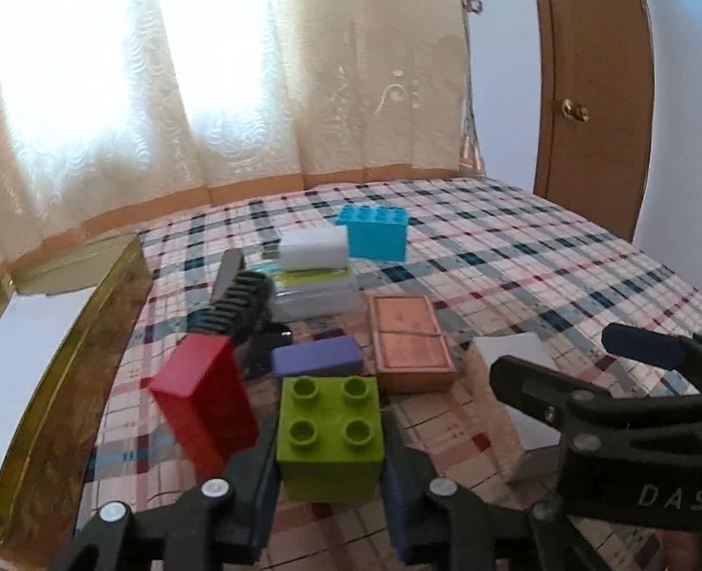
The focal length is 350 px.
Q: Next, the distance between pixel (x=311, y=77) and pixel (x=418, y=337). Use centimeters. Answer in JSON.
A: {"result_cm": 44.0}
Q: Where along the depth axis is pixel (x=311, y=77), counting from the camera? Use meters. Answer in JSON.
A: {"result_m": 0.451}
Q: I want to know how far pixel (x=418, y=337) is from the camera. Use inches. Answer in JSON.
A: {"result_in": 7.6}
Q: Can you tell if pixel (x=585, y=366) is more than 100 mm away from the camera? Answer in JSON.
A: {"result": true}
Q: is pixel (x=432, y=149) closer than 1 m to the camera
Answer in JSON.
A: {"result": true}
